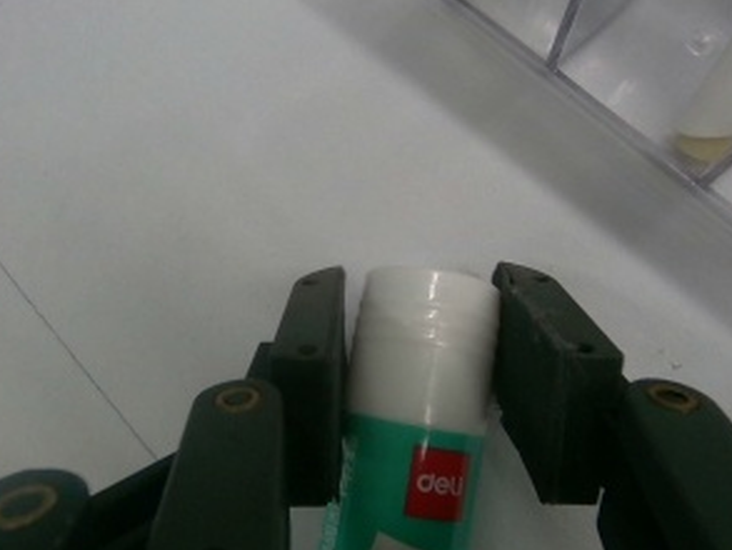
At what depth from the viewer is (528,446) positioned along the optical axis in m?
0.078

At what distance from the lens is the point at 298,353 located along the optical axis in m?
0.071

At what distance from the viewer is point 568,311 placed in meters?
0.079

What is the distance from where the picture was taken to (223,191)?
125mm

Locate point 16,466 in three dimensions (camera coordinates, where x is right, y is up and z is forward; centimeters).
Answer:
(-7.3, -4.0, 11.3)

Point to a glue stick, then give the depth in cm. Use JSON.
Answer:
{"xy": [423, 393], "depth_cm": 7.9}

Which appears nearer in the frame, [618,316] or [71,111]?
[618,316]

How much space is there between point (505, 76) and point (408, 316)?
2.87 inches

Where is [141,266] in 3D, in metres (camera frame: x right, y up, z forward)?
(-0.050, 0.002, 0.122)

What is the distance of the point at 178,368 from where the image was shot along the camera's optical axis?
115 millimetres

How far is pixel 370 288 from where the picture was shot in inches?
3.43

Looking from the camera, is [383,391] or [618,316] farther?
[618,316]

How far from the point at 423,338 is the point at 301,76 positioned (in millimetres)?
79

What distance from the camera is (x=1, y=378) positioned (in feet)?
0.387

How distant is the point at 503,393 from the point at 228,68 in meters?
0.100

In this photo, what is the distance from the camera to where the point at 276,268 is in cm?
11.9

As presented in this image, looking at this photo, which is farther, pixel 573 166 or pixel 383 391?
pixel 573 166

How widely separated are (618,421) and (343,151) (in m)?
0.082
